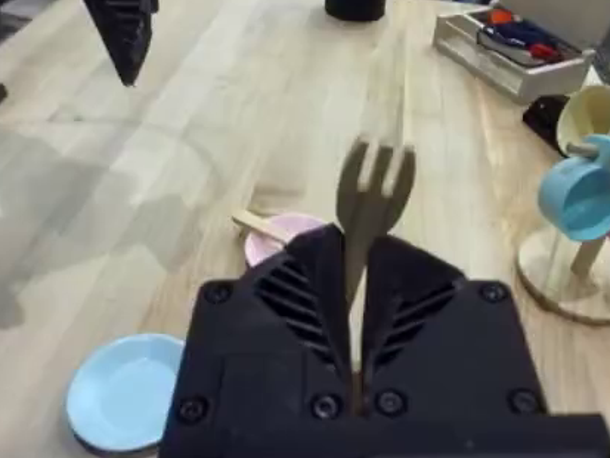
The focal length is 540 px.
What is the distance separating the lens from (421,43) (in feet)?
2.481

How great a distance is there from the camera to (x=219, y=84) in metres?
0.643

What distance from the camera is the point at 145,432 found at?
326mm

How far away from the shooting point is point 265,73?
0.670 m

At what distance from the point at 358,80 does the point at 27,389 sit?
486 mm

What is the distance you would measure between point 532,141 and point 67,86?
1.707 feet

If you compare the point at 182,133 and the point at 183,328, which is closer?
the point at 183,328

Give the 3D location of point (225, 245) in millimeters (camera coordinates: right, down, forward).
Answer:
(-64, 14, 450)

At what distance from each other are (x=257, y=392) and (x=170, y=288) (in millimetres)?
313

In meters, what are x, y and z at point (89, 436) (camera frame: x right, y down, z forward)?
(-0.122, 0.118, 0.319)

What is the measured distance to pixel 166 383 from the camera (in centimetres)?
35.2

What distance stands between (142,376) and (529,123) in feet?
1.582

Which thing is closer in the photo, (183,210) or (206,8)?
(183,210)

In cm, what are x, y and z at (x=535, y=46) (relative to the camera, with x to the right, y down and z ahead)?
(28.0, -22.3, 63.5)

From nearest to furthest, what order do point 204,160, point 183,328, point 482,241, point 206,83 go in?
point 183,328, point 482,241, point 204,160, point 206,83

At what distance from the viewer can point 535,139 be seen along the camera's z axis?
584 mm

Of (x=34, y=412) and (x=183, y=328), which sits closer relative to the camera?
(x=34, y=412)

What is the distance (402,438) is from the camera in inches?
3.85

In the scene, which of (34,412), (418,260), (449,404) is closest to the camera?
(449,404)

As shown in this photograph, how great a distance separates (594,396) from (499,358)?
289mm

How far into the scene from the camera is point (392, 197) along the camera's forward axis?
177 millimetres

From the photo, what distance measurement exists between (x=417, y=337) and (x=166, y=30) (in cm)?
71.4

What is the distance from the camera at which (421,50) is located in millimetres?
740
